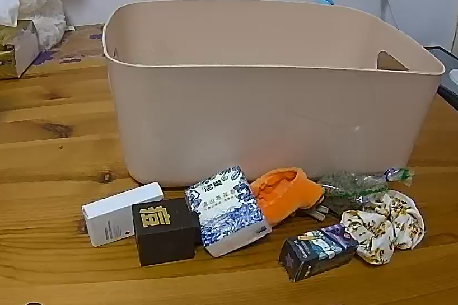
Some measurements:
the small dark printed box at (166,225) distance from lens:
276 millimetres
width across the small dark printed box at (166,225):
42 millimetres
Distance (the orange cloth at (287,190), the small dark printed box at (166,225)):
95 millimetres
